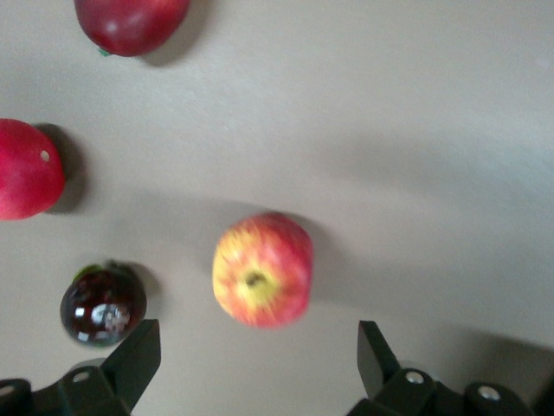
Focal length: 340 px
Forward gap along the gripper's pointing direction between gripper tips and the red fruit at pixel x=31, y=172? A rough figure will do. Spell it out.
=> Seventy-three millimetres.
Please estimate the fingertips' distance from the apple at pixel x=264, y=255. A rough figure will do. Spell it out.
=> Fifty-one millimetres.
For the red fruit at pixel x=31, y=172, what's the left/right correction for the gripper? A rough figure will do. Spell it out.
=> One hundred sixty-two millimetres to the left.
